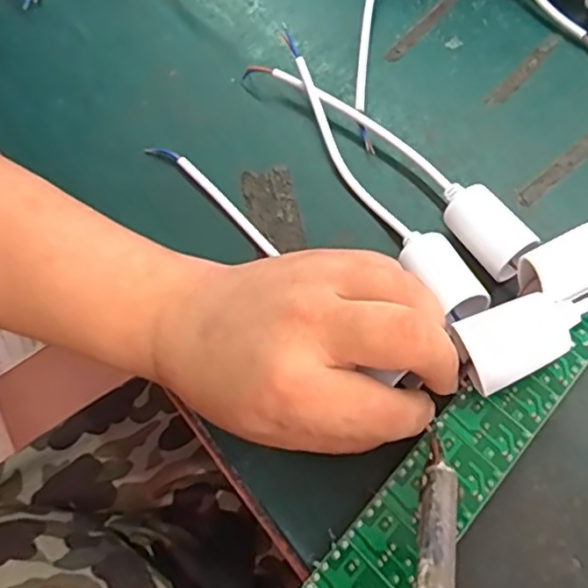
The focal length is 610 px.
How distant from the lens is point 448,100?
1.123 feet

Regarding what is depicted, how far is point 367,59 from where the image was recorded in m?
0.363

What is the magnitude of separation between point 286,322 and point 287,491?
93 millimetres

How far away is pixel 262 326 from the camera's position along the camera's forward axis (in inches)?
9.67

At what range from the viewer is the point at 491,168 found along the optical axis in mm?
322

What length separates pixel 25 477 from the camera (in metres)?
0.470

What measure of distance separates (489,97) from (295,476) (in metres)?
0.231

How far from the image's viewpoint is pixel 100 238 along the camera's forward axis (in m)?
0.296

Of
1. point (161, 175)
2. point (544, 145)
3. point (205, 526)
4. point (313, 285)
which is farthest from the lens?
point (205, 526)

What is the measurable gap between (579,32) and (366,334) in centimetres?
25.4

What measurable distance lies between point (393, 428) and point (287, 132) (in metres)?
0.197

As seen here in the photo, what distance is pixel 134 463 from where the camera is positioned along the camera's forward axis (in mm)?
449

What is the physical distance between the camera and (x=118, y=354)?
0.950 ft

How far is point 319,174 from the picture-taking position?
0.344 meters

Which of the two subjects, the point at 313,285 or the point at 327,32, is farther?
the point at 327,32

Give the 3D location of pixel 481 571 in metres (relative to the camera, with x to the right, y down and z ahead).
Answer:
(0.080, 0.112, 0.268)

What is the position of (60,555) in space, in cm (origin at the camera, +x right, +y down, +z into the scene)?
(-10.9, 12.1, 34.0)

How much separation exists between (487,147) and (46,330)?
0.242 m

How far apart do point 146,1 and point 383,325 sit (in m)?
0.315

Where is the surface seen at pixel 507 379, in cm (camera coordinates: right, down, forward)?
(9.2, 3.4, 25.7)

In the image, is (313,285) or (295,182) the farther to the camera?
(295,182)

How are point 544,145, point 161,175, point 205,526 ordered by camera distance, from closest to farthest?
point 544,145, point 161,175, point 205,526

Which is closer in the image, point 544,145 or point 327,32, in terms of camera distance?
point 544,145
